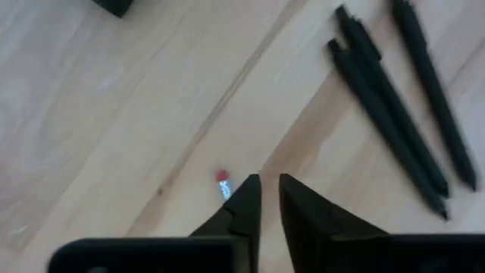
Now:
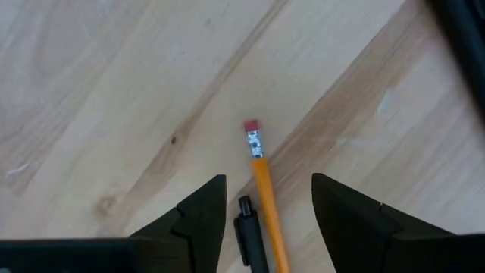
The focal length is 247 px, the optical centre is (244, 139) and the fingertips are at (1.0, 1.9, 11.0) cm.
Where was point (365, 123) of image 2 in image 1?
[311, 166]
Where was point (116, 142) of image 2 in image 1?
[111, 197]
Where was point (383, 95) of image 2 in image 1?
[321, 144]
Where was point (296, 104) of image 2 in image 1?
[256, 156]
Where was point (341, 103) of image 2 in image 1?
[291, 151]
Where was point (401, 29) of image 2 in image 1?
[327, 95]
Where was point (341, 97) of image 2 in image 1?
[290, 146]
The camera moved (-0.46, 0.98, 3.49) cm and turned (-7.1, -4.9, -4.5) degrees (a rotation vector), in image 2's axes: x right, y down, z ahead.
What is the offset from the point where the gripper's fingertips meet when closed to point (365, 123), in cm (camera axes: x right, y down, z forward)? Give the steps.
Same point in image 1: (311, 166)
Lens distortion: small
With the camera's turn undone = (311, 166) rotated by (7.1, 4.9, 4.5) degrees = (333, 142)
Disparity in x = 333 - 365 = -32 px
Pixels from centre = 333 - 244 = 89 px
Depth = (focal length · move right - pixels from centre · move ahead) / disparity = (247 · (-0.46) - 89 · 3.49) / (-32) = (-113.62 - 310.61) / (-32) = -424.23 / (-32) = 13.3 cm
Right of the camera = (x - centre x) · depth / focal length = (365 - 244) · 13.3 / 247 = 6.5 cm
Down from the camera = (y - centre y) · depth / focal length = (123 - 139) · 13.3 / 247 = -0.9 cm
Offset = (right, down, depth) - fingertips = (6.5, -0.9, 13.3) - (1.0, 1.9, 11.0) = (5.5, -2.8, 2.3) cm
Would closing now pinch that exact spot? no
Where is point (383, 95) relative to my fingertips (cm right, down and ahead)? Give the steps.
Same point in image 1: (321, 144)
Lens distortion: small
With the camera's turn undone = (321, 144) rotated by (7.1, 4.9, 4.5) degrees = (346, 120)
Disparity in x = 346 - 383 = -37 px
Pixels from centre = 346 - 244 = 102 px
Depth = (focal length · move right - pixels from centre · move ahead) / disparity = (247 · (-0.46) - 102 · 3.49) / (-37) = (-113.62 - 355.98) / (-37) = -469.6 / (-37) = 12.7 cm
Right of the camera = (x - centre x) · depth / focal length = (383 - 244) · 12.7 / 247 = 7.1 cm
Down from the camera = (y - centre y) · depth / focal length = (95 - 139) · 12.7 / 247 = -2.3 cm
Offset = (right, down, depth) - fingertips = (7.1, -2.3, 12.7) - (1.0, 1.9, 11.0) = (6.1, -4.2, 1.7) cm
Would closing now pinch that exact spot? no
